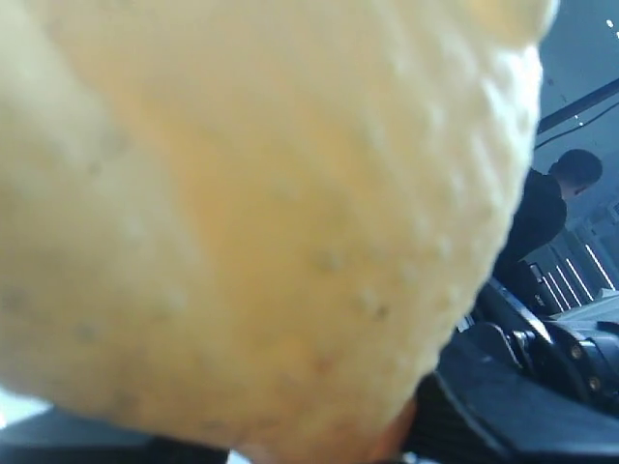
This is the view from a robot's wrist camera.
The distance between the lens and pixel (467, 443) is 3.1 inches.
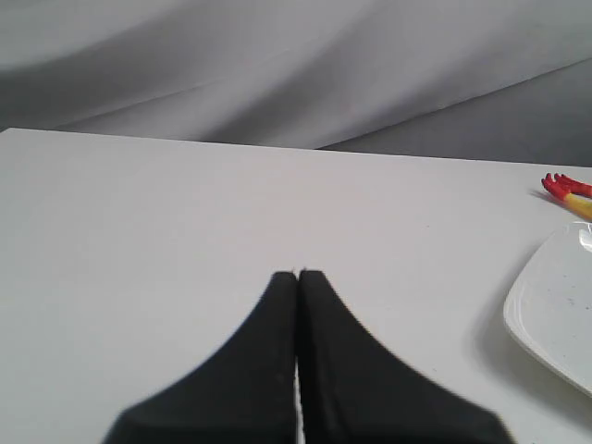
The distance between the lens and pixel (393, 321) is 15.0 inches.
